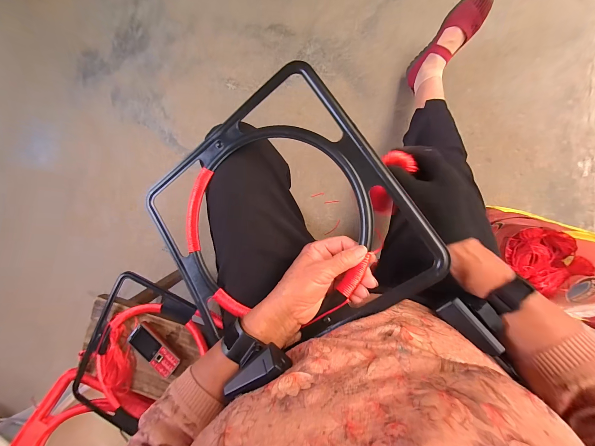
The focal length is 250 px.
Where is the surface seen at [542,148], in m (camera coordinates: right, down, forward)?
(0.741, -0.226, 0.763)

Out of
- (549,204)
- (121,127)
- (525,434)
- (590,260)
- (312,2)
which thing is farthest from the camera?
(121,127)

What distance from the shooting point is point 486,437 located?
0.159m

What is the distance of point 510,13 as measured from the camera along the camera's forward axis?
76.8 cm

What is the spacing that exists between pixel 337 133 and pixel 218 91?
463mm

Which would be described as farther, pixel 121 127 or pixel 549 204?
pixel 121 127

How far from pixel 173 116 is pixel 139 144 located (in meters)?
0.204

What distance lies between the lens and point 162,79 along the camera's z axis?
38.28 inches

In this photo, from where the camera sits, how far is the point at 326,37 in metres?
0.872

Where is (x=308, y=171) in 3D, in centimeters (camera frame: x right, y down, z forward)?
(3.6, -17.5, 85.3)

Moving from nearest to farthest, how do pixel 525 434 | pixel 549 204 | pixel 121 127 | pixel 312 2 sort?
pixel 525 434, pixel 549 204, pixel 312 2, pixel 121 127

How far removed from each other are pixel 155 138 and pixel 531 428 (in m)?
1.189

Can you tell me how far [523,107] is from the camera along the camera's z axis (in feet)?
2.590

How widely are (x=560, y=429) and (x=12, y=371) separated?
1.919 meters

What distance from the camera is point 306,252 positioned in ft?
1.051

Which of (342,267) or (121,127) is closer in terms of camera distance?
(342,267)

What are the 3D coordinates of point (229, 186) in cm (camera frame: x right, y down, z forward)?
(-10.1, -5.4, 37.4)

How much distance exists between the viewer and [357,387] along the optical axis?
20.6 cm

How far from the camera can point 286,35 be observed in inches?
35.32

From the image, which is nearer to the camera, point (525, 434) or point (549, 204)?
point (525, 434)

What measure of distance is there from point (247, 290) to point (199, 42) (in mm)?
1019

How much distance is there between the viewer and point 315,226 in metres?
0.846

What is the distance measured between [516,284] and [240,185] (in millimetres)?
356
